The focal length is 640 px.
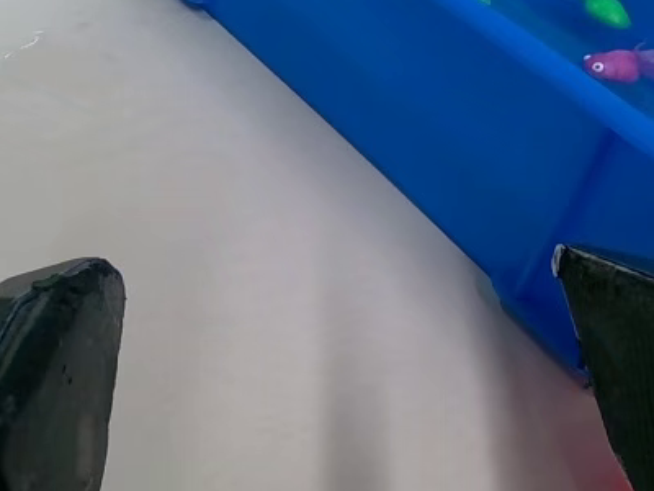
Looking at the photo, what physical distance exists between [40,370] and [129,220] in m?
0.178

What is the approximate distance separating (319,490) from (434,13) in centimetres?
14.1

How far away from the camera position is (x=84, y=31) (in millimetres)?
299

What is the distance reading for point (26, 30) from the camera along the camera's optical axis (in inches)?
11.70

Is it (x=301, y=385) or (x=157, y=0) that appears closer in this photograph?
(x=301, y=385)

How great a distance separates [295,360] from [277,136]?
0.101 meters

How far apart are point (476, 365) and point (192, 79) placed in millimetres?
173

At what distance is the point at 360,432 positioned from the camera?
192mm

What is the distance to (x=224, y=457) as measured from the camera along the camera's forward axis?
18.4cm

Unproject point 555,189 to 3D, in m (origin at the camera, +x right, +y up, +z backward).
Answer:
(0.064, 0.016, -0.182)

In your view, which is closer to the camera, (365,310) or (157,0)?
(365,310)

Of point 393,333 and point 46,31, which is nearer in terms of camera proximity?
point 393,333

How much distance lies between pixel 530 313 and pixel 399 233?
54 mm

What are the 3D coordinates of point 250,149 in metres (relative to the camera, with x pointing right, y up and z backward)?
(-0.031, 0.038, -0.258)

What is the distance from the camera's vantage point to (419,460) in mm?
189

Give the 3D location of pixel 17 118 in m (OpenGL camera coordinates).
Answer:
(-0.129, 0.053, -0.261)

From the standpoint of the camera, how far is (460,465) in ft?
0.620

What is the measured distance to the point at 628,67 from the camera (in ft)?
0.875

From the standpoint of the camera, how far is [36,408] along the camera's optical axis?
0.061m

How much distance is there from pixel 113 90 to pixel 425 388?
0.598ft

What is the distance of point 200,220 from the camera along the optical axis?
0.235 m
